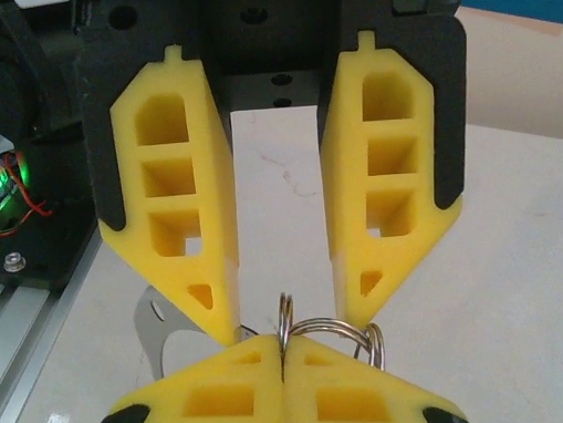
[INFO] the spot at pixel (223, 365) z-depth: 7.7 cm.
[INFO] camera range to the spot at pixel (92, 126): 8.8 cm.
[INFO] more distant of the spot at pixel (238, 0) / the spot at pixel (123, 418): The spot at pixel (238, 0).
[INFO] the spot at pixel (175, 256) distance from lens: 9.9 cm.
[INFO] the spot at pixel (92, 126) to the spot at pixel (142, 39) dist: 2.1 cm.
